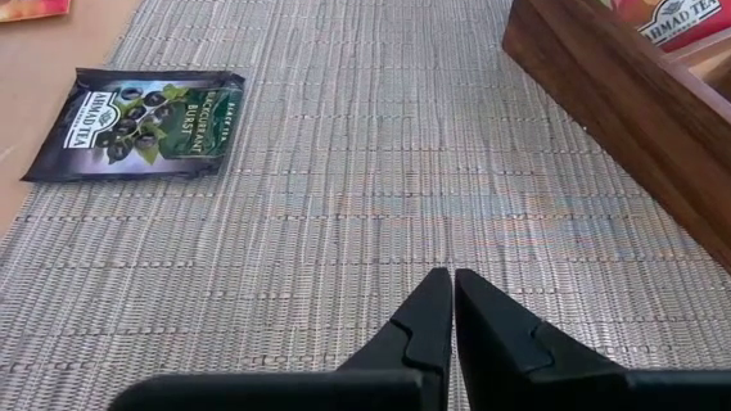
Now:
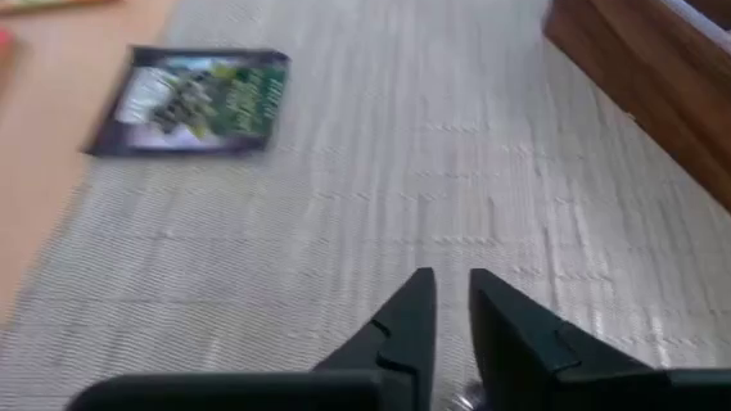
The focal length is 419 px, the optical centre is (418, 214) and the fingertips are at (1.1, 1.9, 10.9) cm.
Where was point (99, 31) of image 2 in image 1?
[43, 54]
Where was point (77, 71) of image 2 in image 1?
[17, 95]
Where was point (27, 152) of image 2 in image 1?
out of view
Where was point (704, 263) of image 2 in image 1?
[651, 273]
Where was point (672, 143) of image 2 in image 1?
[621, 156]
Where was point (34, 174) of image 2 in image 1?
out of view
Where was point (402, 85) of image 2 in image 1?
[358, 104]
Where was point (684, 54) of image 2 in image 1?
[629, 71]
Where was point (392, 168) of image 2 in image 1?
[348, 189]
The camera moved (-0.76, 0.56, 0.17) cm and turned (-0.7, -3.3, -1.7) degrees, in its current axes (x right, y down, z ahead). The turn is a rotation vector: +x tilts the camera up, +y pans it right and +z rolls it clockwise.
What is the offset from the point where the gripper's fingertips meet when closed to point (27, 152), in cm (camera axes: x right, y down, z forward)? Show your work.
Match in image 1: out of view, so can't triangulate
Depth ≈ 17.3 cm
Right of the camera ≈ -16.4 cm
Down from the camera ≈ -2.6 cm
Offset = (right, down, depth) − fingertips = (-16.4, -2.6, 17.3) − (1.1, 1.9, 10.9) = (-17.5, -4.5, 6.4) cm
Would the fingertips close on that exact spot? no
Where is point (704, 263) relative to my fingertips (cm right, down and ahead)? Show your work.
Match in image 1: (651, 273)
Lens distortion: small
Corrected for the turn = (651, 273) rotated by (0.7, 3.3, 1.7) degrees = (681, 277)
Parallax in x = 681 − 704 = -23 px
Pixels from centre = 681 − 418 = 263 px
Depth = (focal length × move right − pixels from centre × move ahead) ÷ parallax = (419 × (-0.76) − 263 × 0.17) ÷ (-23) = (-318.44 − 44.71) ÷ (-23) = -363.15 ÷ (-23) = 15.8 cm
Right of the camera = (x − centre x) × depth ÷ focal length = (704 − 418) × 15.8 ÷ 419 = 10.8 cm
Down from the camera = (y − centre y) × depth ÷ focal length = (263 − 214) × 15.8 ÷ 419 = 1.8 cm
Offset = (right, down, depth) − fingertips = (10.8, 1.8, 15.8) − (1.1, 1.9, 10.9) = (9.7, -0.1, 4.9) cm
Would the fingertips close on that exact spot? no
